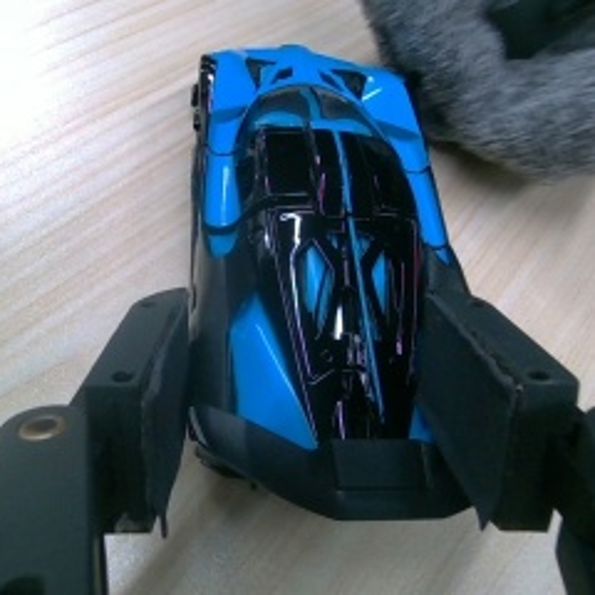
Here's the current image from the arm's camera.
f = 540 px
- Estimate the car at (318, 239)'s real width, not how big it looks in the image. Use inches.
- about 2.1 inches
